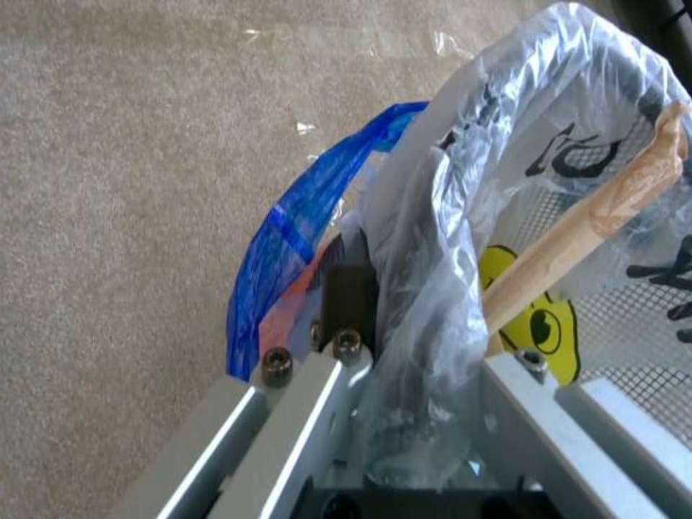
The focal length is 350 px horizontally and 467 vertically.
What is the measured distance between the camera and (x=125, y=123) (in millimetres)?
371

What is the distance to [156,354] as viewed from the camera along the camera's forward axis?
33.6 cm

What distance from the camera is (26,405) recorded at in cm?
28.1

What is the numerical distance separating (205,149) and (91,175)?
0.114 metres

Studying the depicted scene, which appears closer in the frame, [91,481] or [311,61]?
[91,481]

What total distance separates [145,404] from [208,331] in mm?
74

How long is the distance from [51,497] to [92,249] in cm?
15.8

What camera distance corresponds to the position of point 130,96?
0.381 metres

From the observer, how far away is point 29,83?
0.335 meters

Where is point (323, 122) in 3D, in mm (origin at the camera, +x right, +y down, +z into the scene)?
(-33, -149, 514)

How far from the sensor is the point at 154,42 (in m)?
0.410

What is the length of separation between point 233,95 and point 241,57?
0.050 metres

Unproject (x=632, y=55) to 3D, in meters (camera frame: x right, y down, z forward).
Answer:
(0.122, -0.065, 0.149)

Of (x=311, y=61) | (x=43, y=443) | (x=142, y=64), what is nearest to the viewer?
(x=43, y=443)

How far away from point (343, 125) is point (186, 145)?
23.0cm

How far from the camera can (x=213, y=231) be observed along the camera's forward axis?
39.3cm

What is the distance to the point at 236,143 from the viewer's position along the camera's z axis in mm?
433

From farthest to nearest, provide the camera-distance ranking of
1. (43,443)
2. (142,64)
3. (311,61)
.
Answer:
1. (311,61)
2. (142,64)
3. (43,443)

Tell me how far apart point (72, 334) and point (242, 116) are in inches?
10.15

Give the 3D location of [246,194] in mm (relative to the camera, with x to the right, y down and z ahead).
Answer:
(-120, -58, 424)

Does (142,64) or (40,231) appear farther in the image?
(142,64)

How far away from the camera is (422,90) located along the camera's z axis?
0.660m

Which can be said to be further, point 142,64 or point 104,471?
point 142,64
